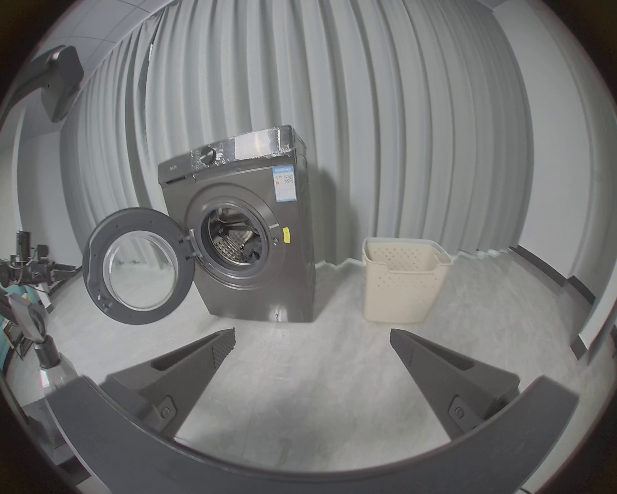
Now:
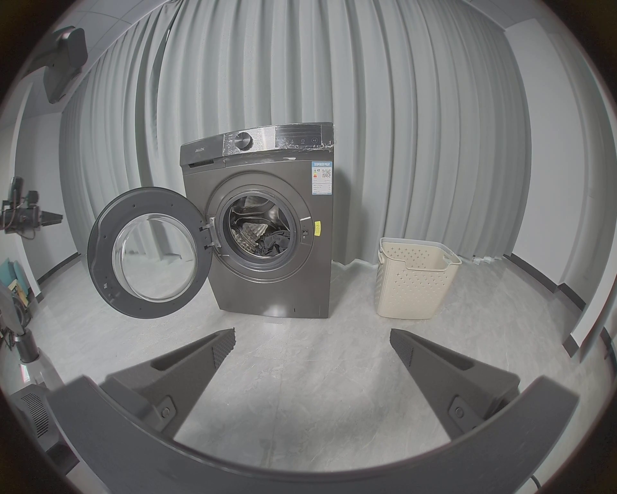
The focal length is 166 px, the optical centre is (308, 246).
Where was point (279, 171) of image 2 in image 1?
[244, 182]
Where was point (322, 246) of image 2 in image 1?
[293, 252]
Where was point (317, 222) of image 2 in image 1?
[285, 229]
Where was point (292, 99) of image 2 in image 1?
[269, 103]
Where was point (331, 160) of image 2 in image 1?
[292, 165]
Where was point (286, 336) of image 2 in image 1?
[269, 340]
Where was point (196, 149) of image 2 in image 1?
[170, 167]
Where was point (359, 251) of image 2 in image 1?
[351, 250]
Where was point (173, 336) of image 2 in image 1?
[168, 340]
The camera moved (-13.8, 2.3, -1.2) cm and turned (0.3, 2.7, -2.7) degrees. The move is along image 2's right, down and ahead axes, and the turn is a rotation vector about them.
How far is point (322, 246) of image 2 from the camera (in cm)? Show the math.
Match in image 1: (293, 252)
Lens distortion: small
Corrected for the turn = (293, 252) rotated by (-0.3, -2.7, 2.7) degrees = (285, 252)
Disparity in x = 285 − 322 = -37 px
Pixels from centre = 285 − 308 = -23 px
Depth = (focal length × move right − pixels from centre × move ahead) / disparity = (166 × (-13.8) − (-23) × (-1.2)) / (-37) = (-2290.8 − 27.6) / (-37) = -2318.4 / (-37) = 62.7 cm
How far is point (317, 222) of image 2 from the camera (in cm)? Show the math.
Match in image 1: (285, 229)
Lens distortion: small
Corrected for the turn = (285, 229) rotated by (-0.3, -2.7, 2.7) degrees = (278, 228)
Disparity in x = 278 − 317 = -39 px
Pixels from centre = 278 − 308 = -30 px
Depth = (focal length × move right − pixels from centre × move ahead) / disparity = (166 × (-13.8) − (-30) × (-1.2)) / (-39) = (-2290.8 − 36) / (-39) = -2326.8 / (-39) = 59.7 cm
